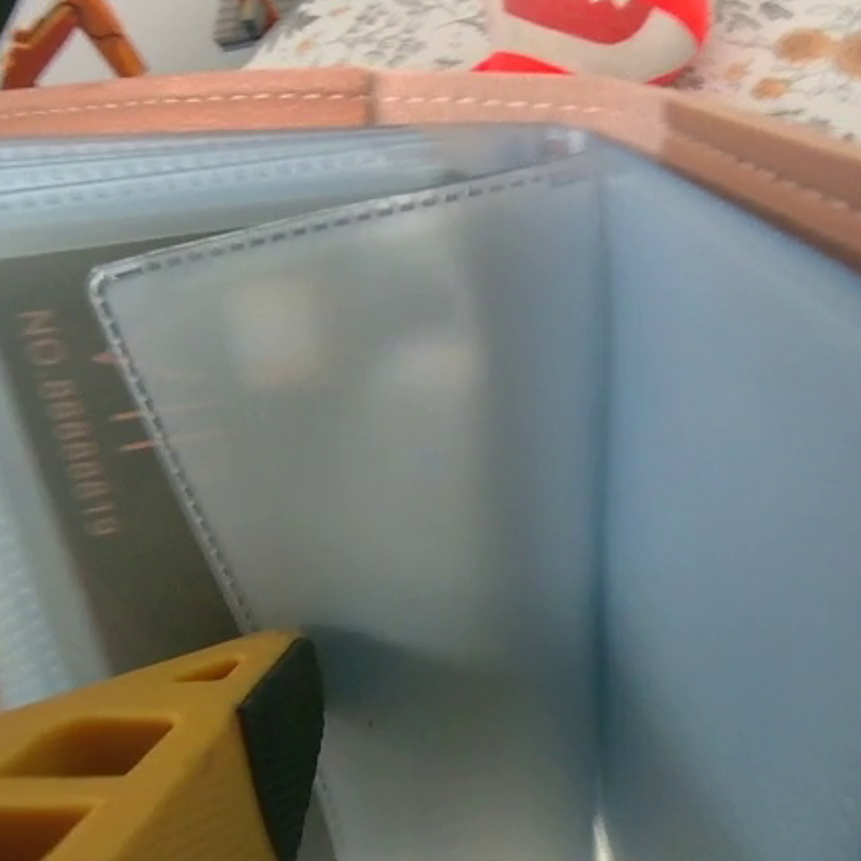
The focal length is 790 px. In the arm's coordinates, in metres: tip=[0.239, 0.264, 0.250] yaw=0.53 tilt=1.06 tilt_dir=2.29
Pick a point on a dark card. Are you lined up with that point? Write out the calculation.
Dark card: pixel (76, 485)
Going straight down, the gripper lands at: (582, 695)
Error right in the picture ≈ -0.034 m
Error up in the picture ≈ 0.011 m
Picture right, in the arm's axes = (cos(yaw), sin(yaw)) = (cos(0.53), sin(0.53)) = (0.863, 0.506)
Picture up, in the arm's axes = (-sin(yaw), cos(yaw)) = (-0.506, 0.863)
Move = error right * picture right + error up * picture up = -0.034 * (0.863, 0.506) + 0.011 * (-0.506, 0.863) = (-0.035, -0.008) m
Goal = tip + move = (0.239, 0.264) + (-0.035, -0.008) = (0.204, 0.256) m
Length of the move = sqrt((-0.035)^2 + (-0.008)^2) = 0.036 m
Lined up (within 0.02 m)? 0.036 >= 0.02, so no
